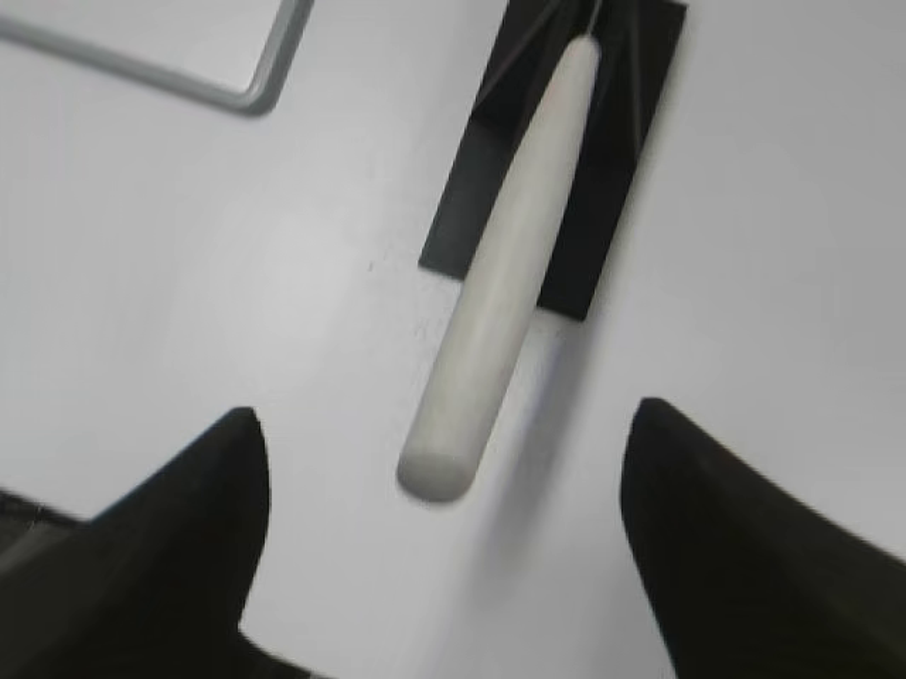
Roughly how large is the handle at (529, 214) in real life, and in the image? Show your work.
True span ≈ 12.4 cm
Endpoints: (425, 500), (593, 40)
Span in pixels = √((593 - 425)² + (500 - 40)²) = 490 px
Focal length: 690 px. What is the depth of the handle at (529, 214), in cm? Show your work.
Depth = focal length × true span / span in pixels = 690 × 12.4 / 490 = 17.5 cm
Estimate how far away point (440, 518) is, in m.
0.302
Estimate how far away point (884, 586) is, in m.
0.068
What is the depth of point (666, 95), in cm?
31.6
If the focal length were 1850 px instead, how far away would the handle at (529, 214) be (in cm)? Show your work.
Depth = focal length × true span / span in pixels = 1850 × 12.4 / 490 = 46.8 cm
